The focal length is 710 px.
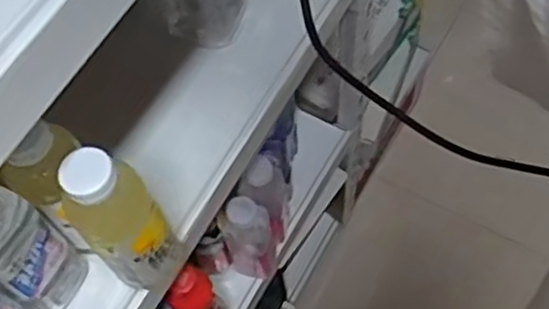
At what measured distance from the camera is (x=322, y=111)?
51.81 inches

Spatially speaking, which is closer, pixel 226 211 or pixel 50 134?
pixel 50 134

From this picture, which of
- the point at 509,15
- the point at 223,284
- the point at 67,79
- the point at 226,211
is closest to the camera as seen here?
the point at 509,15

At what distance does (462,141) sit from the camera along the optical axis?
1.882m

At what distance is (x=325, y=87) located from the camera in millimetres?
1294

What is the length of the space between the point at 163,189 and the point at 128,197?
199 mm

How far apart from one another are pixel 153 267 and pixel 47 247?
9.0cm

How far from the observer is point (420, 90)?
177.1 cm

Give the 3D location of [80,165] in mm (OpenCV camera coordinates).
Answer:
(-139, 8, 517)

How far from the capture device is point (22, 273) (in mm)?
581

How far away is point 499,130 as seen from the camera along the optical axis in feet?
5.994

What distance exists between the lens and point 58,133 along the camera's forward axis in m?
0.577

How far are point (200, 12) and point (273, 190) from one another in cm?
33.5

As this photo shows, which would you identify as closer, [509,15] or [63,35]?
[509,15]

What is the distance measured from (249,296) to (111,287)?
477 mm

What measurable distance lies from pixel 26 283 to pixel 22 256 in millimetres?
28

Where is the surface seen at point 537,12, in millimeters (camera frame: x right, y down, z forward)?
(109, -58, 291)

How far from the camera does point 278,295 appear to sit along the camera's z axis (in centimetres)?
141.0

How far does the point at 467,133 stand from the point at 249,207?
1054 mm

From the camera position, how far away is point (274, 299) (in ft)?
4.661

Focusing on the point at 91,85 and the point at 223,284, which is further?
the point at 223,284

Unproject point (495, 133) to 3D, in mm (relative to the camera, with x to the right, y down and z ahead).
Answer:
(575, -56, 1837)

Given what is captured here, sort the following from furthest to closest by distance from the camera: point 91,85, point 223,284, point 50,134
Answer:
point 223,284
point 91,85
point 50,134
